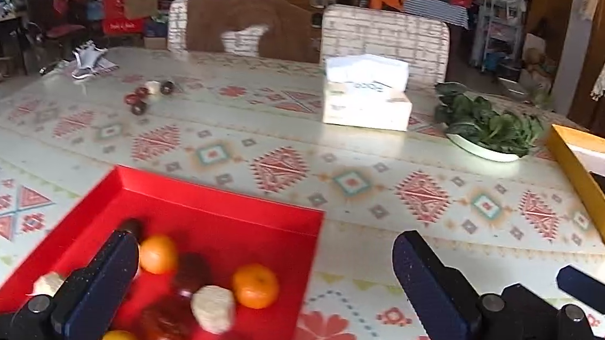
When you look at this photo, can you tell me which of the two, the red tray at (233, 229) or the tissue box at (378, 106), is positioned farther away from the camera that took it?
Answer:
It's the tissue box.
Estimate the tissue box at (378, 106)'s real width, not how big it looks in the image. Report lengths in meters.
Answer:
0.067 meters or so.
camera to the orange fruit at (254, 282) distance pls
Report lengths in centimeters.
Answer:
Roughly 23.1 centimeters from the viewpoint.
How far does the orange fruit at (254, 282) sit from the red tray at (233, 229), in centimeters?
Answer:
I get 9.2 centimeters.
